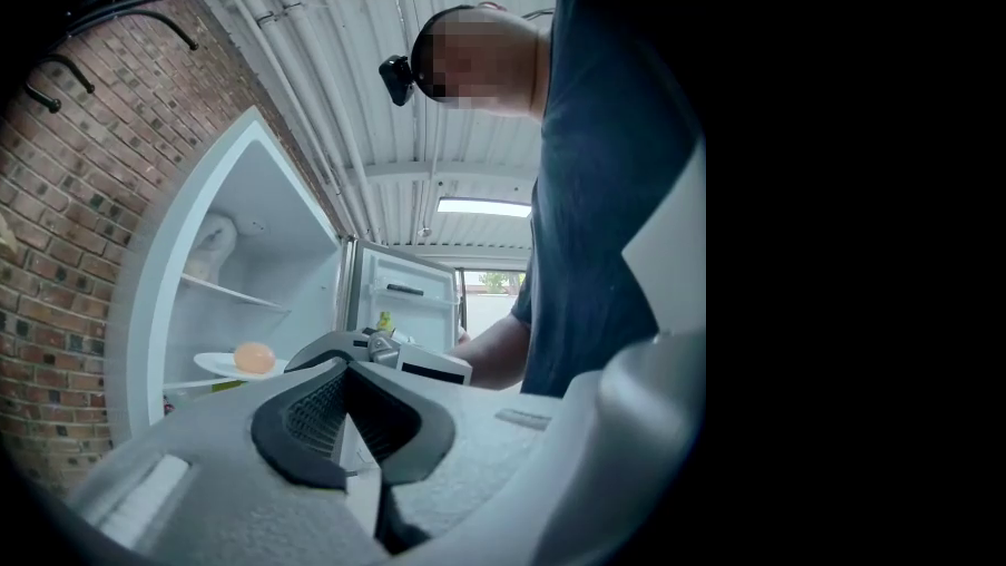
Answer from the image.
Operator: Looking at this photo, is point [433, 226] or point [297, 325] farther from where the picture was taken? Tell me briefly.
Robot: Point [433, 226], I'd say.
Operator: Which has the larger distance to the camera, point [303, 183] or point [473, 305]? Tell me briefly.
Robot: point [473, 305]
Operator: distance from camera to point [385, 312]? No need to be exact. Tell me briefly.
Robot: About 48 cm from the camera.
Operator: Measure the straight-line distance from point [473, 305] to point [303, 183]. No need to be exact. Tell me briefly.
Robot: About 388 cm.
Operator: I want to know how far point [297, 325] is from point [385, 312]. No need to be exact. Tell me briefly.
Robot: Best guess: 30 cm.
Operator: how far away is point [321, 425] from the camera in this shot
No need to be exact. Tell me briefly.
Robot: Approximately 8 cm.
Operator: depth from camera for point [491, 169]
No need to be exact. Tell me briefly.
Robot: The camera is 130 cm from point [491, 169].
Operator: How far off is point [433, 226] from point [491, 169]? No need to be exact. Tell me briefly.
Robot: Estimated: 138 cm.
